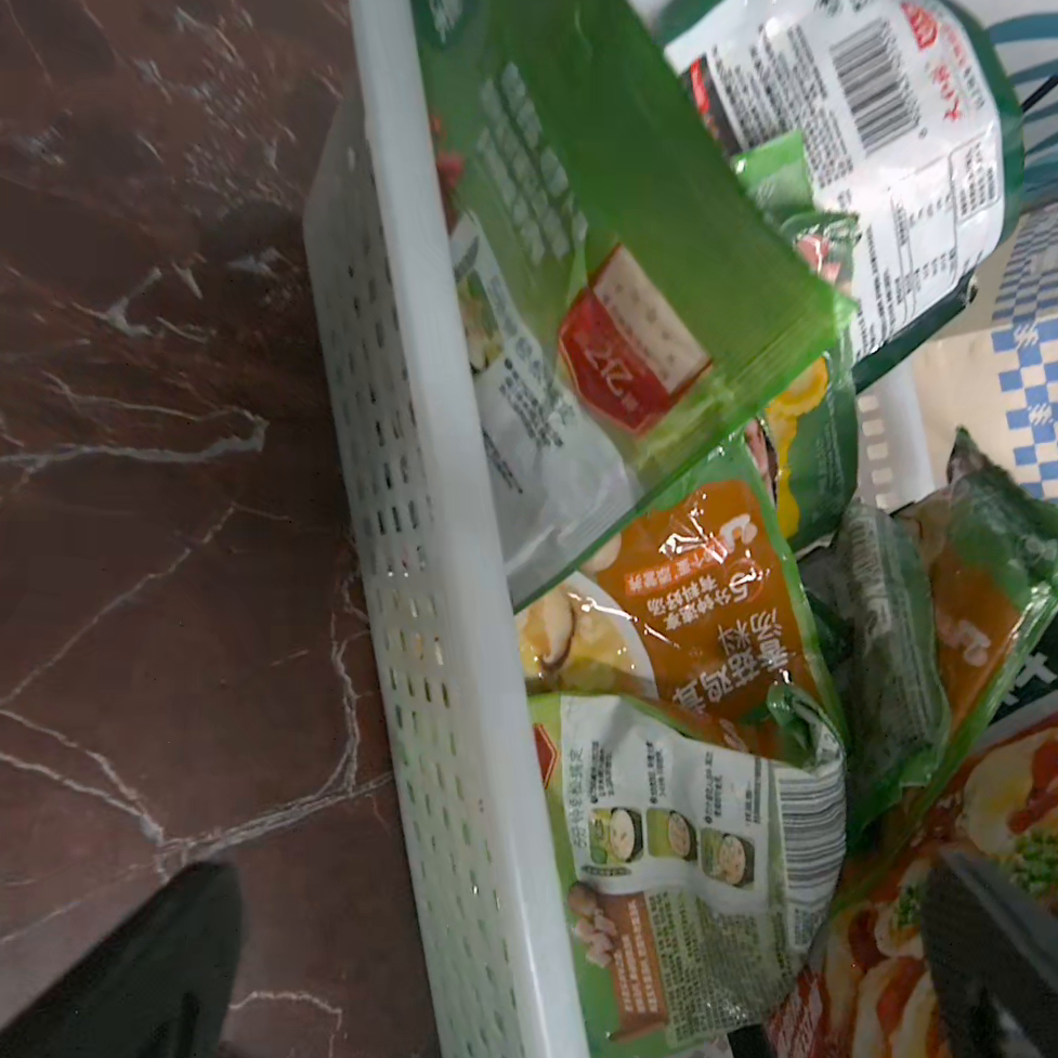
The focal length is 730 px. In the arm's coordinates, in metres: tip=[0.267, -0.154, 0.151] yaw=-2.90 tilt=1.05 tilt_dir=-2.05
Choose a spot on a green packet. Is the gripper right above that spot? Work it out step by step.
Green packet: at (694, 826)
Spot straight below the gripper: (170, 779)
Error right in the image ≈ 0.120 m
Error up in the image ≈ -0.018 m
Image right, in the arm's axes = (cos(yaw), sin(yaw)) = (cos(-2.90), sin(-2.90)) = (-0.971, -0.239)
Image up, in the arm's axes = (-sin(yaw), cos(yaw)) = (0.239, -0.971)
Move = error right · image right + error up · image up = 0.120 · (-0.971, -0.239) + (-0.018) · (0.239, -0.971) = (-0.121, -0.011) m
Target = tip + move = (0.267, -0.154) + (-0.121, -0.011) = (0.146, -0.165) m
Distance to move = √((-0.121)² + (-0.011)²) = 0.121 m
Lined up (within 0.02 m)? 0.121 ≥ 0.02, so no
